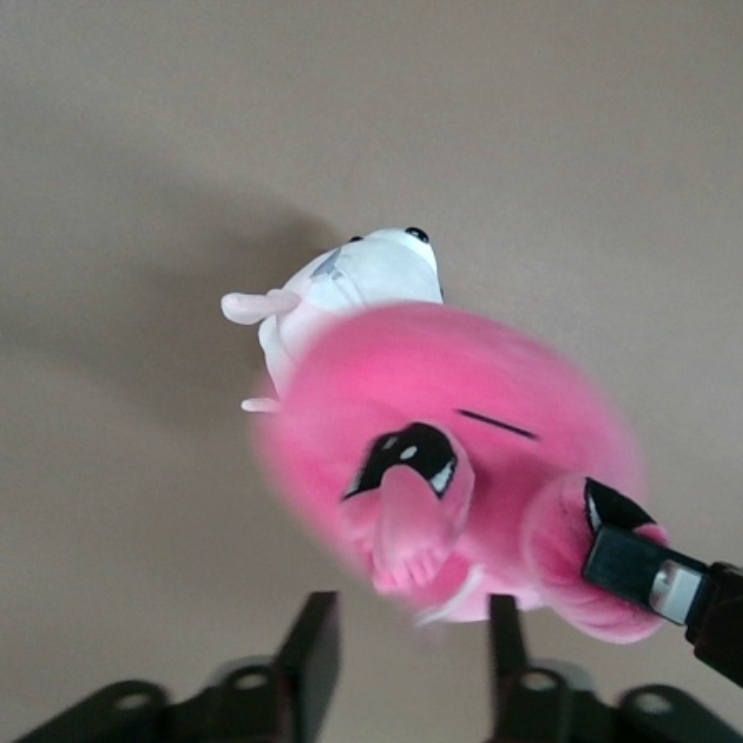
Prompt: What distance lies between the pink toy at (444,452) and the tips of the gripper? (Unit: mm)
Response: My estimate: 88 mm.

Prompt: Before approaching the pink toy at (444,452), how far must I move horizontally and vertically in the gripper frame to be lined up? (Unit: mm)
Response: The gripper should go 7 mm to the right and 39 mm up.

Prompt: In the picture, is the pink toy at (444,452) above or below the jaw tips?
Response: The pink toy at (444,452) appears above the jaw tips in the picture.

